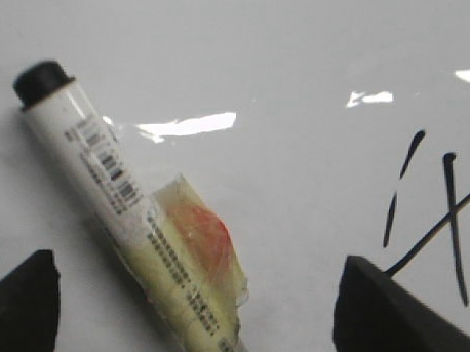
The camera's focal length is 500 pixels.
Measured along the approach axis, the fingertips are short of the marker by 0.7 inches.
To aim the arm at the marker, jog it 0.5 inches left and 0.0 inches up.
